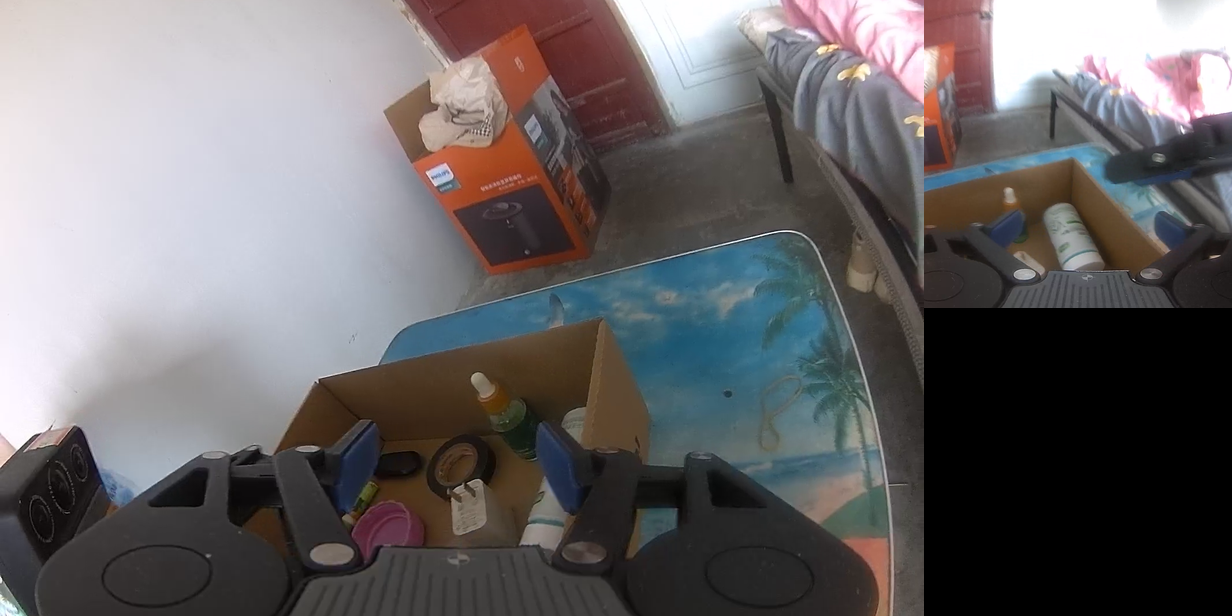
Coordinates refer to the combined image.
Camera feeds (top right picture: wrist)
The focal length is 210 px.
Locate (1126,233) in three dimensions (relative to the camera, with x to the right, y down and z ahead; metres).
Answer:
(0.054, 0.090, 0.226)

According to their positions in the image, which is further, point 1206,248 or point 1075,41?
point 1075,41

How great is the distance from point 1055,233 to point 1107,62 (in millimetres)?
836

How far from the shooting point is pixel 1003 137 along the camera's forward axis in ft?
4.94

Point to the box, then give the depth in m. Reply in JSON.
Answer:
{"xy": [973, 191], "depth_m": 0.250}

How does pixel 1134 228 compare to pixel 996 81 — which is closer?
pixel 1134 228

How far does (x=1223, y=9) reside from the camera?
131.1cm

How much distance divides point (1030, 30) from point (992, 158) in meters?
1.15

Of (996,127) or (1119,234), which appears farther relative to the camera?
(996,127)

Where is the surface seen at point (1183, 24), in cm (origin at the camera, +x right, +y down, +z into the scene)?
(110.0, -139.4, 177.1)

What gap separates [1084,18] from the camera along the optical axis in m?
1.72

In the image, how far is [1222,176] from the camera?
1.209ft

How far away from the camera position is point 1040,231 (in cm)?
31.5

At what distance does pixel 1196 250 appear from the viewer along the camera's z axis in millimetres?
67

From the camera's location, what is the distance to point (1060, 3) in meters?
1.56

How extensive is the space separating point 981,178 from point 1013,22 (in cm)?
176.5

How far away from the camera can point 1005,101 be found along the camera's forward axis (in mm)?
1870

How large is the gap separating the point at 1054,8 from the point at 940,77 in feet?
3.96
